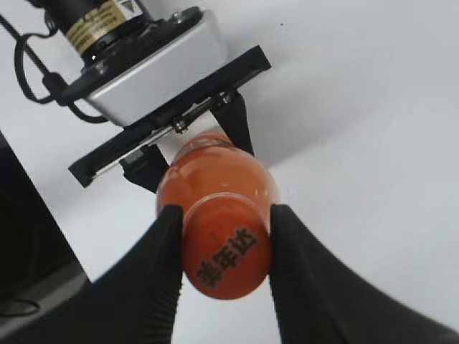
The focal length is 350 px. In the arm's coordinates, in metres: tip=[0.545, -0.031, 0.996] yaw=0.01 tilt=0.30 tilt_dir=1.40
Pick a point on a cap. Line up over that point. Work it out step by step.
Cap: pixel (226, 254)
Spot straight below the gripper: (227, 232)
Offset right in the image ≈ -0.001 m
Offset up in the image ≈ -0.002 m
Image right, in the arm's axes = (cos(yaw), sin(yaw)) = (cos(0.01), sin(0.01)) = (1.000, 0.010)
Image up, in the arm's axes = (-sin(yaw), cos(yaw)) = (-0.010, 1.000)
Move = offset right × image right + offset up × image up = -0.001 × (1.000, 0.010) + (-0.002) × (-0.010, 1.000) = (-0.001, -0.002) m
Target = tip + move = (0.545, -0.031) + (-0.001, -0.002) = (0.544, -0.033) m
Length of the move = √((-0.001)² + (-0.002)²) = 0.002 m
Lined up before moving (within 0.02 m)? 0.002 < 0.02, so yes
